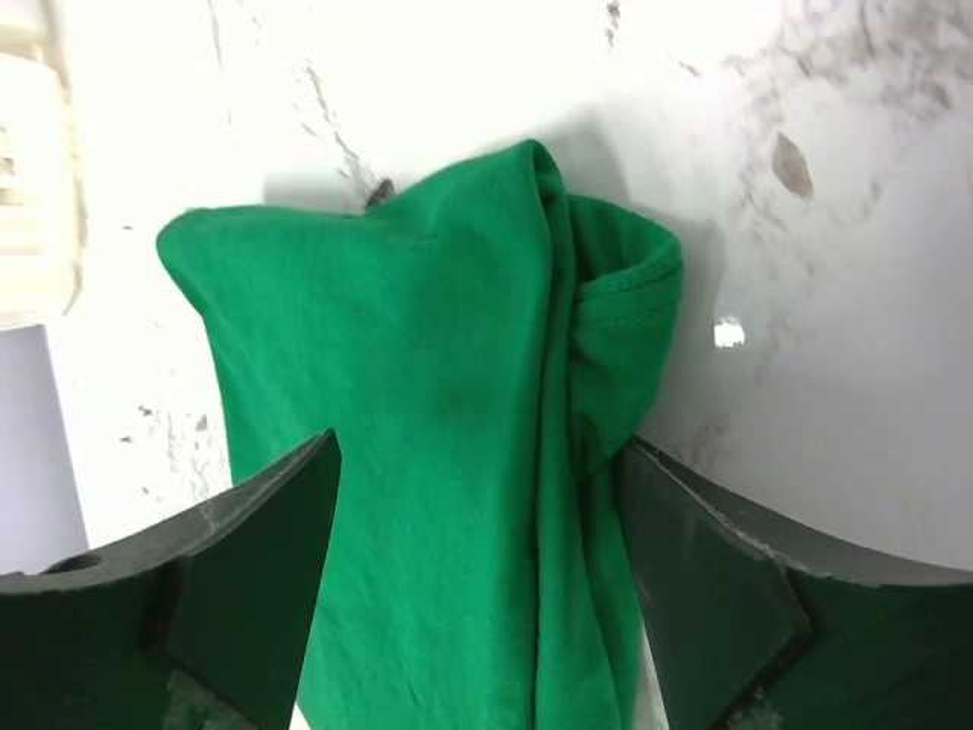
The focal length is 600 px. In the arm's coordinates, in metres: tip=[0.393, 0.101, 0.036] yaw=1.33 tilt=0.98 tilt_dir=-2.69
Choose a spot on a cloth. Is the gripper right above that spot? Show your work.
Cloth: at (475, 327)
Where the gripper would land: (476, 449)
Gap right in the picture ≈ 0.005 m
Gap up in the picture ≈ 0.031 m
Picture right, in the arm's axes = (cos(yaw), sin(yaw)) = (cos(1.33), sin(1.33)) = (0.238, 0.971)
Picture up, in the arm's axes = (-sin(yaw), cos(yaw)) = (-0.971, 0.238)
Move = gap right × picture right + gap up × picture up = 0.005 × (0.238, 0.971) + 0.031 × (-0.971, 0.238) = (-0.029, 0.012) m
Goal = tip + move = (0.393, 0.101) + (-0.029, 0.012) = (0.364, 0.113) m
Distance to move = √((-0.029)² + 0.012²) = 0.031 m
Lined up (within 0.02 m)? 0.031 ≥ 0.02, so no
